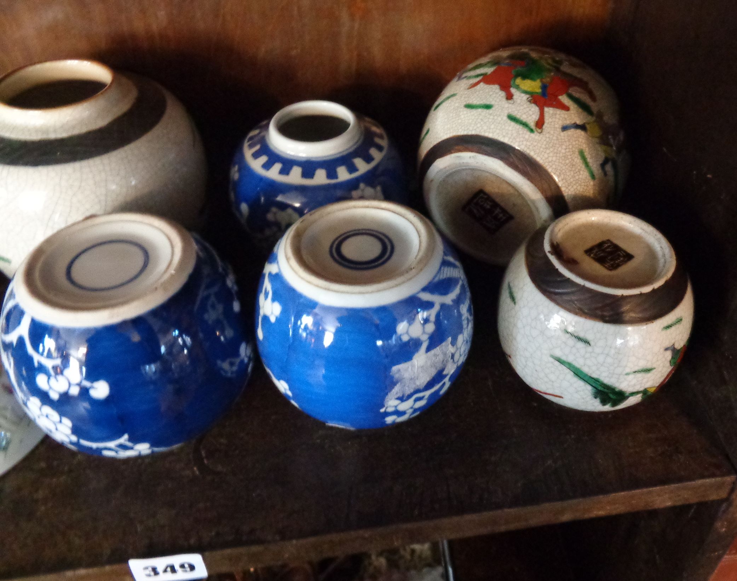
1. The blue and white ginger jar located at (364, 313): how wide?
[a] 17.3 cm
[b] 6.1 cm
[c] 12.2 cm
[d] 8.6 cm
c
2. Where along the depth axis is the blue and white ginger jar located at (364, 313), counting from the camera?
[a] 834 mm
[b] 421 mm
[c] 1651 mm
b
